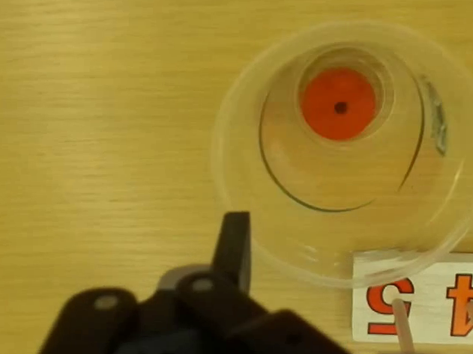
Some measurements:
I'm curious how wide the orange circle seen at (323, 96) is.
35 mm
